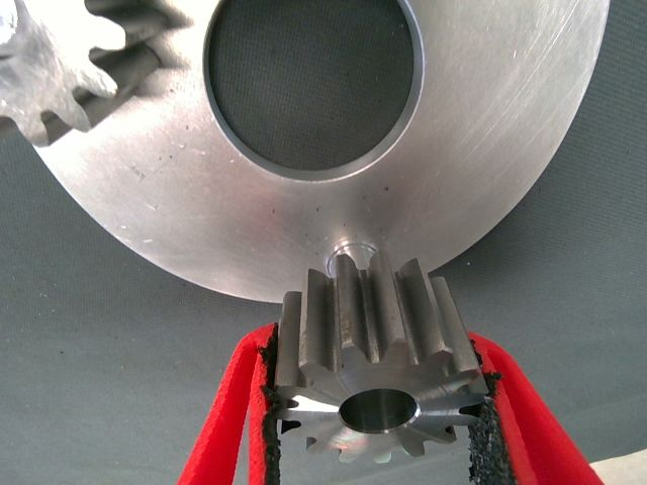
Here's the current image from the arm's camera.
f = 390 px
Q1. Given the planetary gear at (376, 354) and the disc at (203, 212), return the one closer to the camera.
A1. The planetary gear

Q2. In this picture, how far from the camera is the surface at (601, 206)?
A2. Roughly 0.127m

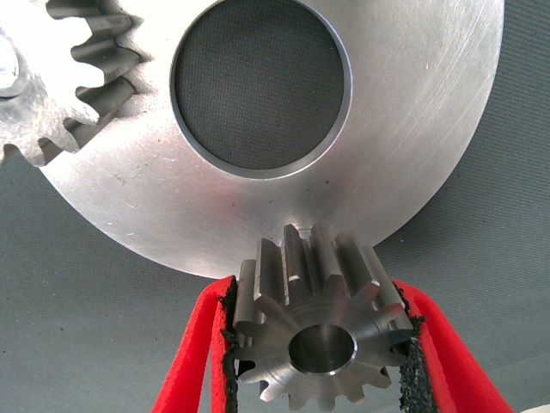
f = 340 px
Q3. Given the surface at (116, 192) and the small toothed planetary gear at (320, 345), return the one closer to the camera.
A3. The small toothed planetary gear at (320, 345)

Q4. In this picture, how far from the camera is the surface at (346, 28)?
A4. Roughly 0.088m

